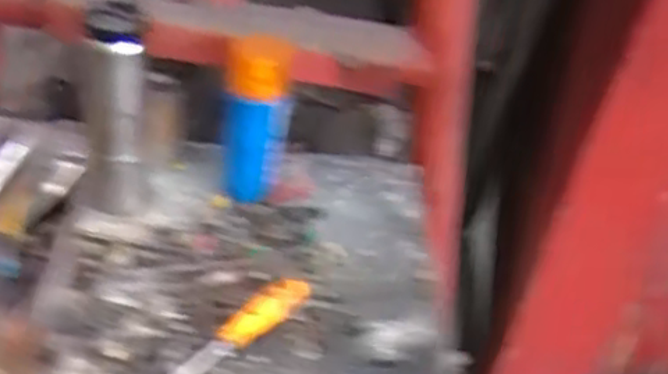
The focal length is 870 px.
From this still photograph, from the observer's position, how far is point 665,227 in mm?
1445

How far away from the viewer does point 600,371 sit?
64.85 inches

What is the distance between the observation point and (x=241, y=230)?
3.337 feet

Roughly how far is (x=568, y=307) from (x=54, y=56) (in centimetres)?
98.4

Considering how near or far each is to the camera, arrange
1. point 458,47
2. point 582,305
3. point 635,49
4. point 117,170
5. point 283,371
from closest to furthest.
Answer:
1. point 283,371
2. point 117,170
3. point 635,49
4. point 458,47
5. point 582,305

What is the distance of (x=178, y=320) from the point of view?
0.877 meters

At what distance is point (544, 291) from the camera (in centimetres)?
157.6

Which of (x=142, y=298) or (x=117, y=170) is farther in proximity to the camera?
(x=117, y=170)

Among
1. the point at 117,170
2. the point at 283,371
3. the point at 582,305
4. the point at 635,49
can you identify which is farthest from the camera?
the point at 582,305

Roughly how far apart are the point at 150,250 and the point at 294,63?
0.979ft

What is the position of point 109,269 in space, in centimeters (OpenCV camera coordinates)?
(-24.1, 8.8, 92.7)

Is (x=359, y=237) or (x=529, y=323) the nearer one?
(x=359, y=237)

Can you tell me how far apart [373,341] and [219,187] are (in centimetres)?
30.4

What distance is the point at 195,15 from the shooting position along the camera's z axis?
105.9 cm

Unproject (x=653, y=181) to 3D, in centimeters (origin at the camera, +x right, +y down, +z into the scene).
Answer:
(51.3, -0.9, 140.2)

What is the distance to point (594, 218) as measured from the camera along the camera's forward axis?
1.471 metres

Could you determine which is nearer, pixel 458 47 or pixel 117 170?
pixel 117 170

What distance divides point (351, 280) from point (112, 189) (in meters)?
0.300

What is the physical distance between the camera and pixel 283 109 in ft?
3.360

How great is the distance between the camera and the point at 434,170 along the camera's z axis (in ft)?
3.876

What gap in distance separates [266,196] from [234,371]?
0.924ft

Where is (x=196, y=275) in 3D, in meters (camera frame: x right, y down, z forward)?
(-0.147, 0.095, 0.926)

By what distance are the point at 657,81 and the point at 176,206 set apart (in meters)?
0.718
